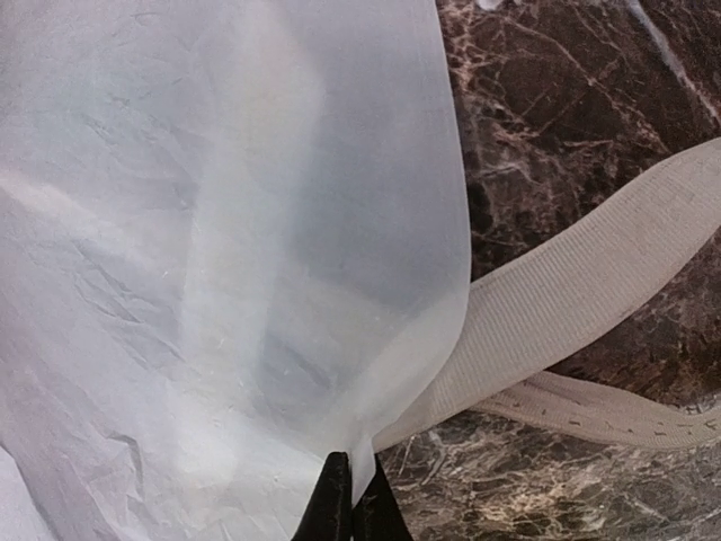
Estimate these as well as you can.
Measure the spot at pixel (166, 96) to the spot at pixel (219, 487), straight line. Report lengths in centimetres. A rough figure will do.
14
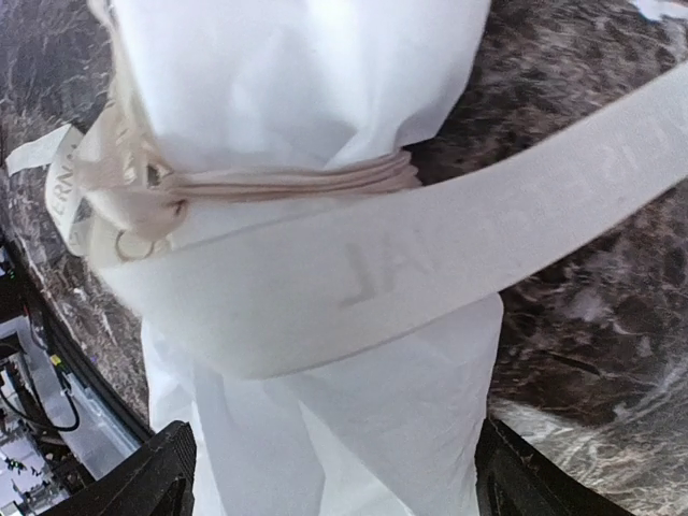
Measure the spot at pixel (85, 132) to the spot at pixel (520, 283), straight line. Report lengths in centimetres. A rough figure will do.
25
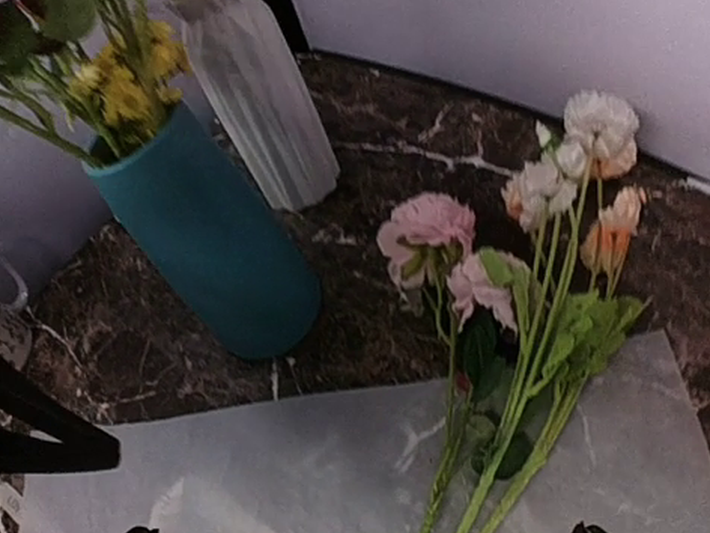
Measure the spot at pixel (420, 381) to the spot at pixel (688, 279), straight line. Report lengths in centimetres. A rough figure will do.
23
